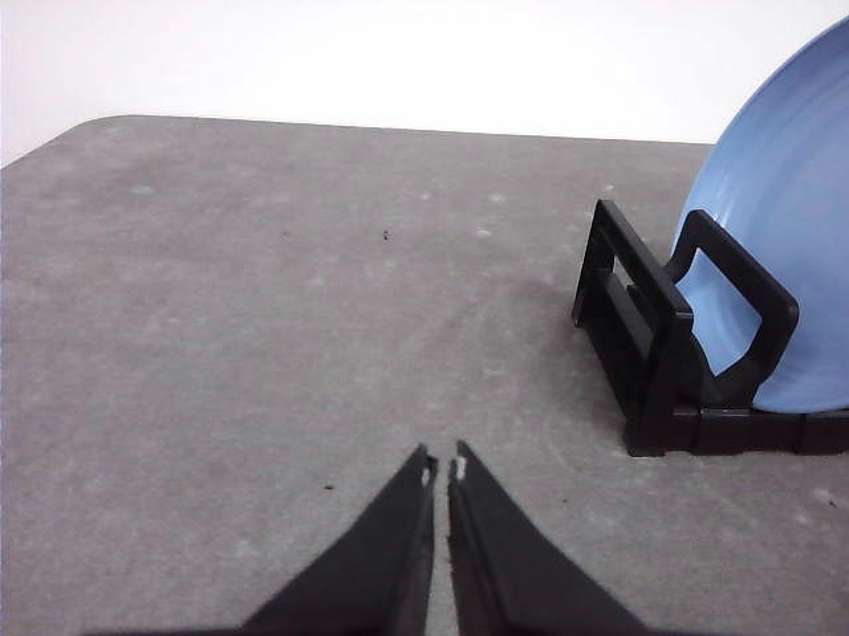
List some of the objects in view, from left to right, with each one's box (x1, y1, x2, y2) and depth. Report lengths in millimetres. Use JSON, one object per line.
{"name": "black dish rack", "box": [572, 200, 849, 456], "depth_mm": 318}
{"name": "blue plate", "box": [678, 19, 849, 412], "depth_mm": 342}

